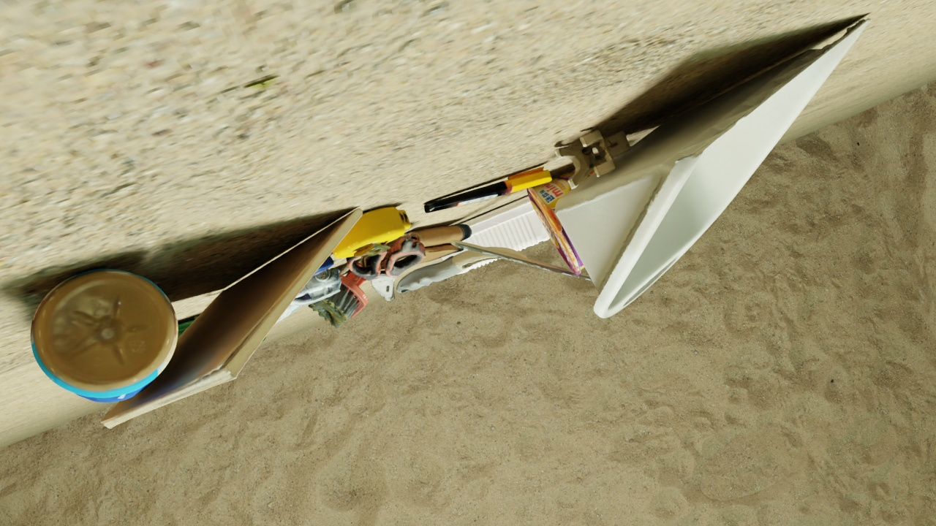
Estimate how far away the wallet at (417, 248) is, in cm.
77.2
